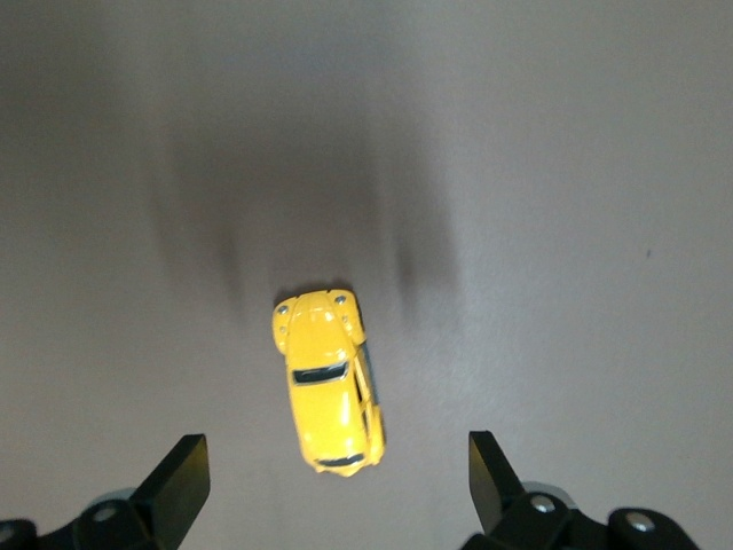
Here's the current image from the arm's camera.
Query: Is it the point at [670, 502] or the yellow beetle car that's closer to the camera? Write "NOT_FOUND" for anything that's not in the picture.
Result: The yellow beetle car
